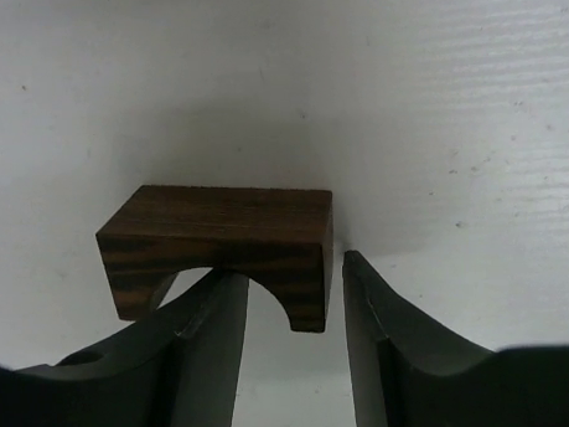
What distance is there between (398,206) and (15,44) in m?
0.119

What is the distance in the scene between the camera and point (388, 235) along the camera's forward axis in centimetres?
15.1

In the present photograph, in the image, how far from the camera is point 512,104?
0.125m

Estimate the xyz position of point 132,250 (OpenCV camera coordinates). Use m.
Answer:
(-0.039, 0.009, 0.127)

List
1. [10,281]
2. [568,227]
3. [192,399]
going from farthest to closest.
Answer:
1. [10,281]
2. [568,227]
3. [192,399]

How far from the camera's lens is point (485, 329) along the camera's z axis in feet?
0.538

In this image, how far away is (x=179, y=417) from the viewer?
0.074 metres

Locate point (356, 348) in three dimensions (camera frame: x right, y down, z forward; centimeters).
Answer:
(1.3, 2.5, 9.2)

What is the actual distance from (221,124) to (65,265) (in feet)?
0.274

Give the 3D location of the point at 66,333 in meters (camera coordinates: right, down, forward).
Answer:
(-0.086, 0.047, 0.198)

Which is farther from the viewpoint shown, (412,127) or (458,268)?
(458,268)

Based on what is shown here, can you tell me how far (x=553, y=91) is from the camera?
0.399 feet

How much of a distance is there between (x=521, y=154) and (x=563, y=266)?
4.2 cm

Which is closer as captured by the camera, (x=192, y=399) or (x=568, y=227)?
(x=192, y=399)

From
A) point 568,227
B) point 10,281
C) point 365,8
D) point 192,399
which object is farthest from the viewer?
point 10,281

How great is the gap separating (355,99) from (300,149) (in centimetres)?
2.2

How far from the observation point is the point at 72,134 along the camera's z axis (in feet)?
0.498

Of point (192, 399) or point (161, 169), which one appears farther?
point (161, 169)

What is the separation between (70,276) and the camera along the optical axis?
0.182 meters

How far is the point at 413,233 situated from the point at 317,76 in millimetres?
56

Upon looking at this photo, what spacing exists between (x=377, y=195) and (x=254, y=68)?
51mm

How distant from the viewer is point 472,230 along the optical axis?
0.146 metres

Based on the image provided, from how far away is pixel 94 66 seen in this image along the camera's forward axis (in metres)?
0.139
